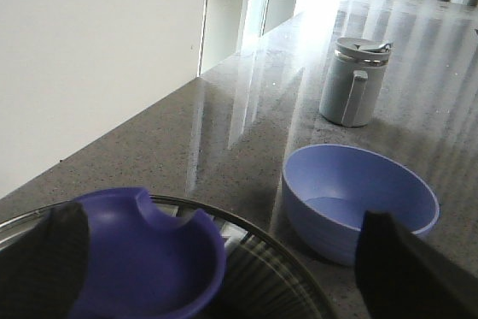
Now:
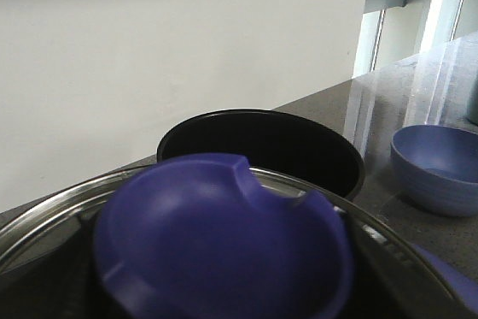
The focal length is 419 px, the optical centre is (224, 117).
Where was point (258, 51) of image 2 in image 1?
[80, 56]
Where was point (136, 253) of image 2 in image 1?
on the gripper
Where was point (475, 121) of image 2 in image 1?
[333, 120]
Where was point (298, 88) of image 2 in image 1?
[138, 98]
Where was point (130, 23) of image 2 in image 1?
out of view
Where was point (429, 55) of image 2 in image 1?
[265, 42]
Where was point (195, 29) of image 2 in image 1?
out of view
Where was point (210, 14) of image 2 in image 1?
out of view
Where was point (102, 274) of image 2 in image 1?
on the gripper
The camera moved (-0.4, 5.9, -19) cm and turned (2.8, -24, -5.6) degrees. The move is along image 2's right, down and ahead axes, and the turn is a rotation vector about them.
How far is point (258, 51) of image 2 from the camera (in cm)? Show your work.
Same point in image 1: (80, 56)
Lens distortion: small
Without the rotation = (80, 56) rotated by (-2.8, 24, 5.6) degrees = (266, 75)
Disparity in y = 75 - 51 = 24 px
Pixels from centre = 75 - 117 = -42 px
Depth = (focal length × move down - pixels from centre × move ahead) / disparity = (419 × 5.9 - (-42) × (-19)) / 24 = (2472.1 - 798) / 24 = 1674.1 / 24 = 69.8 cm
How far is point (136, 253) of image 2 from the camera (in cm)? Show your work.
Same point in image 1: it moves with the camera, so can't triangulate
Depth by eye ≈ 8.9 cm
